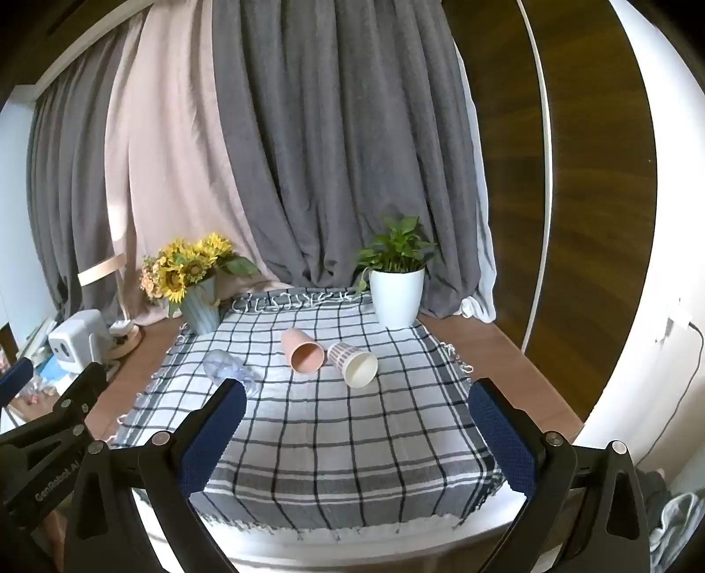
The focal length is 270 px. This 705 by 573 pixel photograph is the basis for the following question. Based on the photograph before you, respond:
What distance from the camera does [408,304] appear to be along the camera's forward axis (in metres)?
0.672

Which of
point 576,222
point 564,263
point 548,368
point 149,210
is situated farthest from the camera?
point 149,210

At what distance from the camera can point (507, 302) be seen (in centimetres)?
62.2

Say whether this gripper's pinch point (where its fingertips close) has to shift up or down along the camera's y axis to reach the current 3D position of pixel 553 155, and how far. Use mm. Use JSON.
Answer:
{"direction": "up", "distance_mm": 323}

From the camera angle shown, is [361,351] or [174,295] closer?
[361,351]

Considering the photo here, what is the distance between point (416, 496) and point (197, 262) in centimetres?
67.9

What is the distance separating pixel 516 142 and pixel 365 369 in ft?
1.999

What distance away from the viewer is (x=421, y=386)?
49.8 cm

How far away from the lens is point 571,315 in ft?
1.304

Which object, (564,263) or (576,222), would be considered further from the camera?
(564,263)

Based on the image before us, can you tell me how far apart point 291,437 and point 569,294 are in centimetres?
56.4

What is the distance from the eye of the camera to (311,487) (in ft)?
1.024

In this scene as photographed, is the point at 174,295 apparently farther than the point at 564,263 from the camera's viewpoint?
Yes

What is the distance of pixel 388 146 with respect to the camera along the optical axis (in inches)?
24.35

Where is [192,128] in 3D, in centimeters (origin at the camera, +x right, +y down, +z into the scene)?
(-47.1, -50.1, 55.2)

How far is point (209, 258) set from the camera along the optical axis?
24.79 inches

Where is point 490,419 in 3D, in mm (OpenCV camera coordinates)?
(49, 43, 85)

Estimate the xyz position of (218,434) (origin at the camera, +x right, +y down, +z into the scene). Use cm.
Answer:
(-5.2, 5.0, 8.5)

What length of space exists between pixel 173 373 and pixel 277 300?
396 mm

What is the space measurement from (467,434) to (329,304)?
56.7 centimetres

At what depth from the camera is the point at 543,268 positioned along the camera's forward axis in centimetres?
47.0

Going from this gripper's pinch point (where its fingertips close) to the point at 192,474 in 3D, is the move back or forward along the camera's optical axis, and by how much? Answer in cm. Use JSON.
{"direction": "back", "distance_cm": 6.6}

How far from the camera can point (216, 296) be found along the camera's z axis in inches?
28.15

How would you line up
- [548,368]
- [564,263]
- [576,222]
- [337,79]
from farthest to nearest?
[337,79], [548,368], [564,263], [576,222]

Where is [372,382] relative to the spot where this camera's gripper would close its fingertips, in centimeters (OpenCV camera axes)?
(3.0, 12.0, 39.0)

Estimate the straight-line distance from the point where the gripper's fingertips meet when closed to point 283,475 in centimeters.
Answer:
31.3

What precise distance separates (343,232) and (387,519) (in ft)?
2.238
